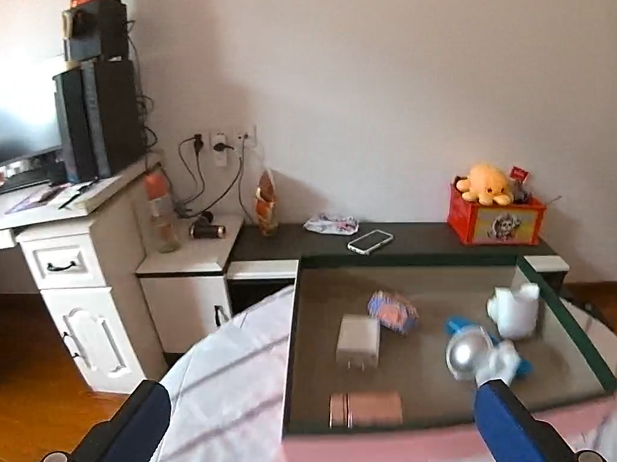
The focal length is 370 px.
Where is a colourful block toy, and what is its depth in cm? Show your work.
Pixel: (392, 311)
Opposite edges: (368, 301), (417, 321)
Size in the image = √((417 − 368)² + (321 − 301)²) = 53 px
Real size ≈ 5.3 cm
Distance from the camera = focal length × real size ÷ size in the image = 370 × 5.3 ÷ 53 = 37.0 cm
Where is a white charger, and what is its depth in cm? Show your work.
Pixel: (358, 341)
Opposite edges: (337, 339), (379, 342)
Size in the image = √((379 − 337)² + (342 − 339)²) = 42 px
Real size ≈ 3.9 cm
Distance from the camera = focal length × real size ÷ size in the image = 370 × 3.9 ÷ 42 = 34.4 cm
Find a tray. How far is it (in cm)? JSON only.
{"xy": [448, 446], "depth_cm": 23.4}
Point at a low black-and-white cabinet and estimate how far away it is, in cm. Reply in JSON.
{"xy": [418, 237], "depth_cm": 127.4}
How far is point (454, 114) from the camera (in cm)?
118.3
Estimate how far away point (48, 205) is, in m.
0.79
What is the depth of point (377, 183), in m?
1.32
